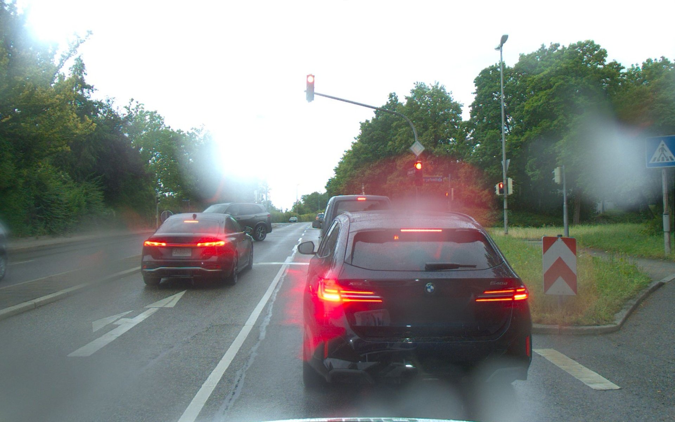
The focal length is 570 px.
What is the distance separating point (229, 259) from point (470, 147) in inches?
1637

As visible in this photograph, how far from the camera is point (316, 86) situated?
19.3 metres

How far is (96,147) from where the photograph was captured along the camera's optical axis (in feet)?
120

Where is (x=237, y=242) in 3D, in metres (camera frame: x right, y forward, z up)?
(-2.13, 11.41, -0.68)

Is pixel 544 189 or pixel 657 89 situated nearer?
pixel 657 89

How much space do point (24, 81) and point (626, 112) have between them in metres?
24.4

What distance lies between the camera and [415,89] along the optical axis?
62.4m

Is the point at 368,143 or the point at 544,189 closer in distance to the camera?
the point at 544,189

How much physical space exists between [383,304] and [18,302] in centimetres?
720

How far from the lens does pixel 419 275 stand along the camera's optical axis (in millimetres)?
4197

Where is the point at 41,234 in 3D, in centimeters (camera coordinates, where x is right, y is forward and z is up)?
(-1554, 2929, -130)

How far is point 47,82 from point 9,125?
2923mm

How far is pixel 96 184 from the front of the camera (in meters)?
39.6

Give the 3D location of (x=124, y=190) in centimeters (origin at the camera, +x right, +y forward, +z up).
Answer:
(-1637, 4264, 120)

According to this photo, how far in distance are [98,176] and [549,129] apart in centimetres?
3286

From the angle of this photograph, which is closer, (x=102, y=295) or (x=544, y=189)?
(x=102, y=295)

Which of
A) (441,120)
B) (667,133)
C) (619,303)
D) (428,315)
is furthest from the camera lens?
(441,120)

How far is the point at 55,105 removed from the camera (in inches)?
1029

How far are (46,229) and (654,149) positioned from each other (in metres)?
28.5

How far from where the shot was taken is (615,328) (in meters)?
7.14

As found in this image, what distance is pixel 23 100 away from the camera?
2530cm

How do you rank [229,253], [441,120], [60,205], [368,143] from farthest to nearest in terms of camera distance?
[368,143] > [441,120] > [60,205] > [229,253]

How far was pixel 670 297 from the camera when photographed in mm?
9635
